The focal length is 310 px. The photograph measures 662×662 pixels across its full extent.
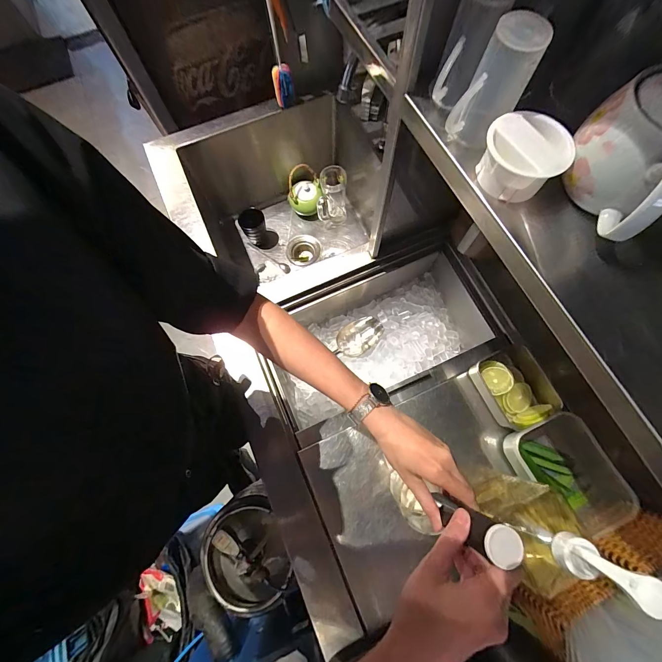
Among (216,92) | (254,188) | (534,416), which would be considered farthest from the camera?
(254,188)

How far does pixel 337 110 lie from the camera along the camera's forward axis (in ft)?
2.791

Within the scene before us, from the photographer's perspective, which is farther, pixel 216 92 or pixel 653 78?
pixel 216 92

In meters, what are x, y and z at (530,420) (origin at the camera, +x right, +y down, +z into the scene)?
(0.348, 0.156, 0.535)

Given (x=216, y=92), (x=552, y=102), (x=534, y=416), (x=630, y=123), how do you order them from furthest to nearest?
(x=216, y=92)
(x=534, y=416)
(x=552, y=102)
(x=630, y=123)

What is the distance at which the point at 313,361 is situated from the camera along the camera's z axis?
37.7 cm

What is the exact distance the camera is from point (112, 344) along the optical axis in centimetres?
45.7

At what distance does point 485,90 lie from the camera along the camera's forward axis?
0.888 feet

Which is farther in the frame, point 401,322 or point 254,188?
point 254,188

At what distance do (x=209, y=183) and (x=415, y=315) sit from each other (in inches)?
28.25

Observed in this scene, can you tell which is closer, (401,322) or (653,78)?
(653,78)

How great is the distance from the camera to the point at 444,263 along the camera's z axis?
31.49 inches

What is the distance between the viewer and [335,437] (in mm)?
578

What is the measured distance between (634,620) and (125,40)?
1.302 meters

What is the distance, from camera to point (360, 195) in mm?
1055

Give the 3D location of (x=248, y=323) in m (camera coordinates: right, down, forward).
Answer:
(-0.100, -0.009, 0.375)

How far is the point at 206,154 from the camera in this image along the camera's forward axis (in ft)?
2.707

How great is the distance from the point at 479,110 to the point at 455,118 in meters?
0.023

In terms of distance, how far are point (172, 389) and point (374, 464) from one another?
0.386m

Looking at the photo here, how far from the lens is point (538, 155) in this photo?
0.257 metres

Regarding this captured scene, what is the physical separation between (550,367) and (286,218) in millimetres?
885

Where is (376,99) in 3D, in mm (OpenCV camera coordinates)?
(112, -573, 760)

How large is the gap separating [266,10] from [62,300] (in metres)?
0.683
